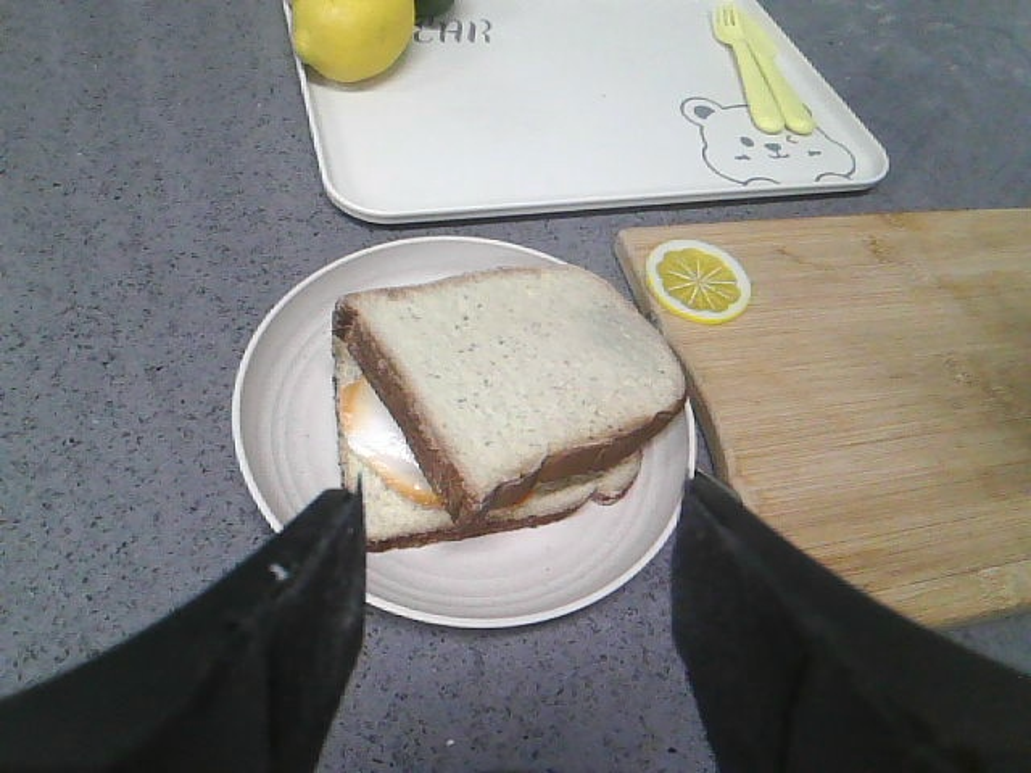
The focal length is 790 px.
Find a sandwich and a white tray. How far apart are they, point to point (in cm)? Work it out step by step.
Sandwich: at (503, 393), depth: about 31.1 cm
White tray: at (527, 105), depth: about 52.3 cm
Gap across the image: about 17.9 cm
Depth gap = 52.3 - 31.1 = 21.2 cm
Total distance = sqrt(gap across the image^2 + depth gap^2) = sqrt(17.9^2 + 21.2^2) = 27.7 cm
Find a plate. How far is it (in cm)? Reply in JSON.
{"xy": [527, 575], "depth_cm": 32.0}
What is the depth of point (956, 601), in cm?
33.4
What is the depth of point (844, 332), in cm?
42.1
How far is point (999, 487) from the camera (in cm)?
37.4
